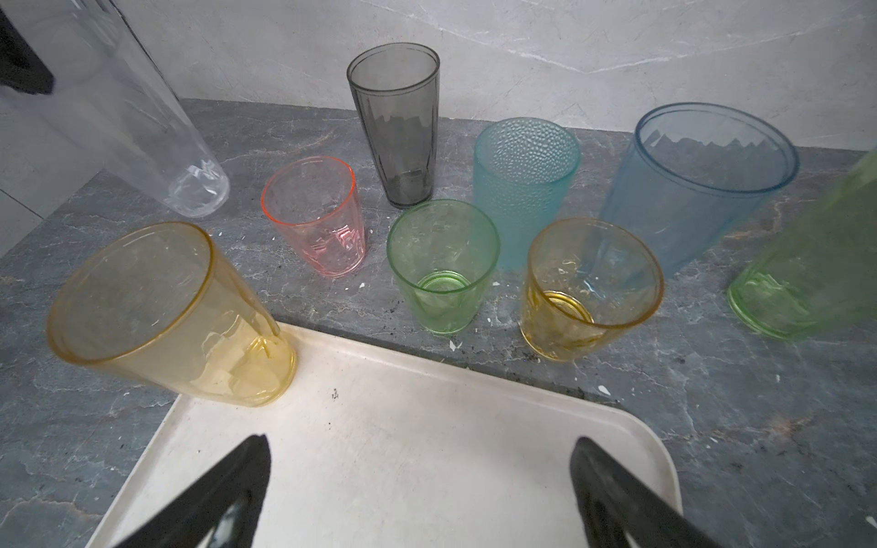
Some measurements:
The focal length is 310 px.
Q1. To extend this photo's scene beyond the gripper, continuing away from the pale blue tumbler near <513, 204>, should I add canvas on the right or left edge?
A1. left

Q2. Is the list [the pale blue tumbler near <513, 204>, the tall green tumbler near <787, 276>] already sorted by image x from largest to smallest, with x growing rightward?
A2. no

